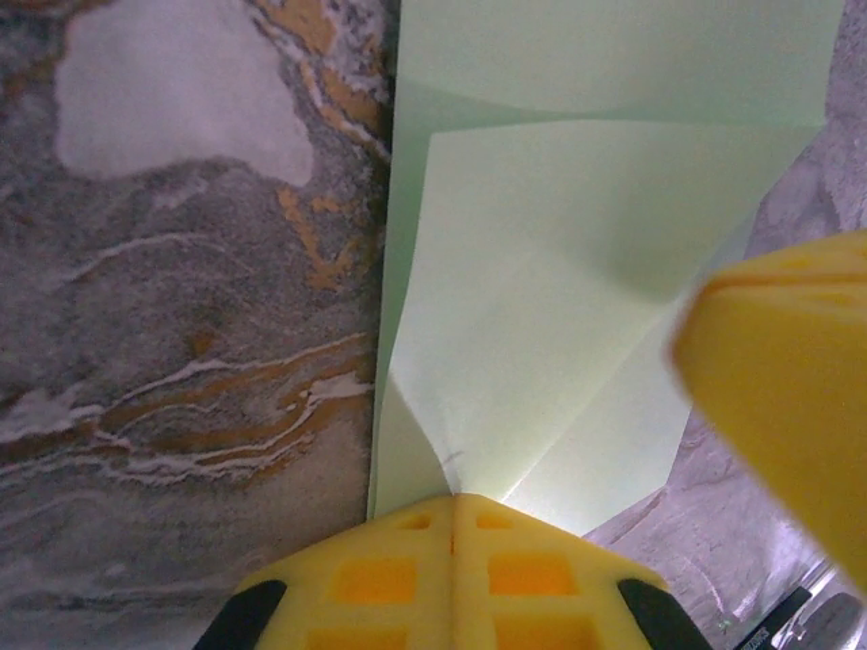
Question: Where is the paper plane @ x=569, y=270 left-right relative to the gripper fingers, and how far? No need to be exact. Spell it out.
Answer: two centimetres right

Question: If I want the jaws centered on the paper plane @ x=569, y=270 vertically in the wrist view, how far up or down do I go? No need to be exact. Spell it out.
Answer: four centimetres up

